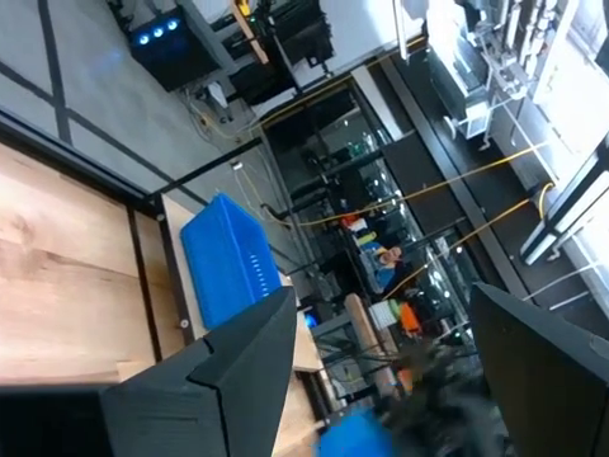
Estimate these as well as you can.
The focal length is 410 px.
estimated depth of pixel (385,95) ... 480 centimetres
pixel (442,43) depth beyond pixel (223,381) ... 438 centimetres
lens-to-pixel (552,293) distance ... 407 centimetres
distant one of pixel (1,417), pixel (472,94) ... Pixel (472,94)
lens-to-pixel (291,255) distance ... 473 centimetres
